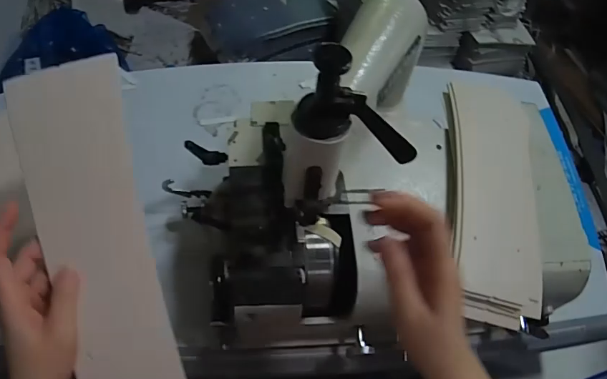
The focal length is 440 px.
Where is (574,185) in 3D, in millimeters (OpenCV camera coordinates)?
(518, -33, 722)

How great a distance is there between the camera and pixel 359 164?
2.603 feet

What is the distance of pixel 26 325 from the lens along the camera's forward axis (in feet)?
0.815

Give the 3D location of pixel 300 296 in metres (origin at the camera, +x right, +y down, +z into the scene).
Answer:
(-0.002, 0.108, 0.442)

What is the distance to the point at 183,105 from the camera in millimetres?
694

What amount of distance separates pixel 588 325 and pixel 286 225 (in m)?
0.536

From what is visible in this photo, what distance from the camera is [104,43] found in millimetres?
1627

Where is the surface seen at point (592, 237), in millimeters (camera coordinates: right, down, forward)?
(521, 54, 657)

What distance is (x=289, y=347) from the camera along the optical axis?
1.637 ft

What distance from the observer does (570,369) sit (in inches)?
29.95

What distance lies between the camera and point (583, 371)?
772 millimetres

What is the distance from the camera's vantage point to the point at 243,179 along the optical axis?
479mm

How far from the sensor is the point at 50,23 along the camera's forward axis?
1491mm
